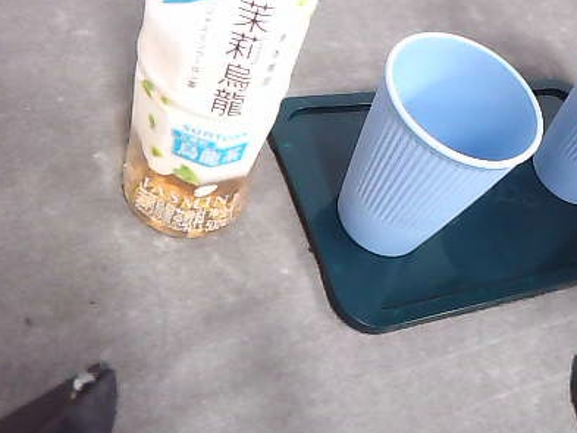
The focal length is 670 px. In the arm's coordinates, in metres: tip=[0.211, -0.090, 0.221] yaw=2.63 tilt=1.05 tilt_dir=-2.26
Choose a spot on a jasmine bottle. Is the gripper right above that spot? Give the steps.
Jasmine bottle: pixel (218, 56)
Where the gripper would land: below the picture
Error right in the picture ≈ -0.034 m
Error up in the picture ≈ 0.150 m
Picture right, in the arm's axes = (cos(yaw), sin(yaw)) = (cos(2.63), sin(2.63)) = (-0.872, 0.490)
Picture up, in the arm's axes = (-sin(yaw), cos(yaw)) = (-0.490, -0.872)
Move = error right * picture right + error up * picture up = -0.034 * (-0.872, 0.490) + 0.150 * (-0.490, -0.872) = (-0.044, -0.147) m
Goal = tip + move = (0.211, -0.090) + (-0.044, -0.147) = (0.167, -0.237) m
Length of the move = sqrt((-0.044)^2 + (-0.147)^2) = 0.153 m
Lined up (within 0.02 m)? 0.153 >= 0.02, so no
